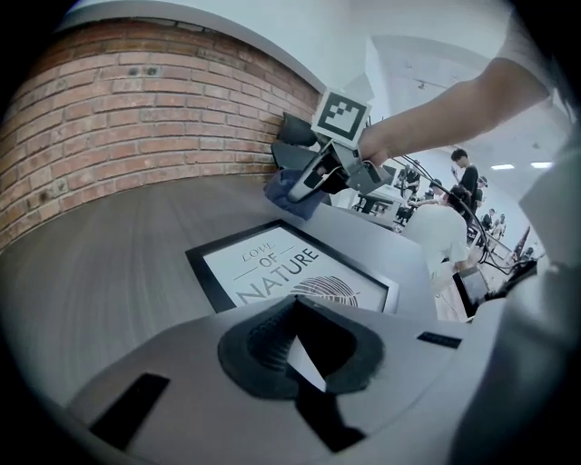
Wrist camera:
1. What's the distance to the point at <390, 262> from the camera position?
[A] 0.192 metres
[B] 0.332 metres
[A]
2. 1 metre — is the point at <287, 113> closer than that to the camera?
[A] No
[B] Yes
[B]
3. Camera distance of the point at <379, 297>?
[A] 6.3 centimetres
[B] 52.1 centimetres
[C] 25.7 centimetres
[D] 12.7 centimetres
[D]
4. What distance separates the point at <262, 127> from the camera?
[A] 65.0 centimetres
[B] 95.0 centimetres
[A]
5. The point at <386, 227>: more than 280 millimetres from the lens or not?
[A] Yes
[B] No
[A]
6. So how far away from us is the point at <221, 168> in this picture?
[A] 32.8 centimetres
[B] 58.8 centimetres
[B]
